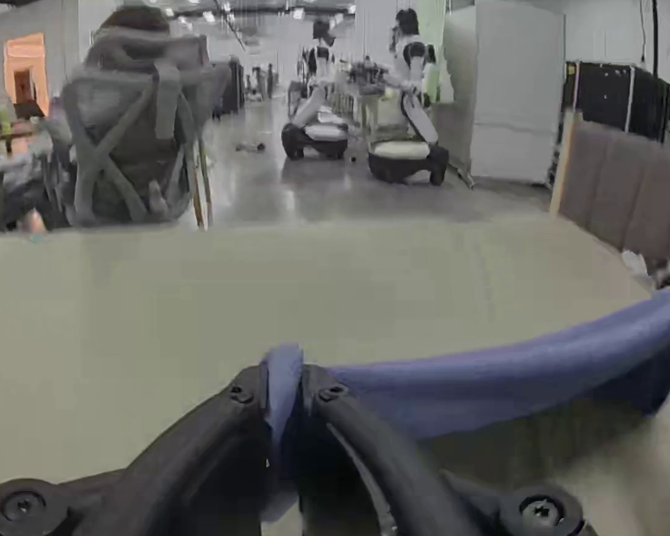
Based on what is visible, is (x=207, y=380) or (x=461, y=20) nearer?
(x=207, y=380)

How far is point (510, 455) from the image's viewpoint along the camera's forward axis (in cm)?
36.6

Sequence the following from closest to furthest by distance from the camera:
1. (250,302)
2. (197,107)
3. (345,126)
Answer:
(250,302)
(197,107)
(345,126)

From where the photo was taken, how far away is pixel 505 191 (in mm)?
3011

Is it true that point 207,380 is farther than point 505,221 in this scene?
No

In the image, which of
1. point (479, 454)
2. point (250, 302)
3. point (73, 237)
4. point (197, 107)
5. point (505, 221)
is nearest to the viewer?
point (479, 454)

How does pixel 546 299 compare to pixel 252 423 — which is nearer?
pixel 252 423

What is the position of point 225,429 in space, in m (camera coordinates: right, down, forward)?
(-0.025, 0.040, 0.077)

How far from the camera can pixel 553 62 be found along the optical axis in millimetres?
2519

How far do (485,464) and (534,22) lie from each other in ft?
11.552

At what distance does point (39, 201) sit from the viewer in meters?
0.914

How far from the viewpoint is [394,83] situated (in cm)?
251.8

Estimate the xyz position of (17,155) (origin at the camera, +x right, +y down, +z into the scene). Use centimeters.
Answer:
(-131.0, -43.3, 98.2)

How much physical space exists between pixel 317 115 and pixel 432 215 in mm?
2071

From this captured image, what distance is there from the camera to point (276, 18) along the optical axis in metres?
5.565

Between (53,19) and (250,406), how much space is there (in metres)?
7.070

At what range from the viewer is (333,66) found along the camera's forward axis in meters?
3.144

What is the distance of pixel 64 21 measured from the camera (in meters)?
3.559

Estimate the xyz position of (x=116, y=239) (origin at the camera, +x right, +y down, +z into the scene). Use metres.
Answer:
(-0.559, -0.061, 0.777)

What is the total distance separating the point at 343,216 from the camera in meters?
2.334

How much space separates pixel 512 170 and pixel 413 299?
3.020 m

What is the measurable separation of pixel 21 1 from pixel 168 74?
22.414 ft

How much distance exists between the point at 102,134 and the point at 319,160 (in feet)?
9.922
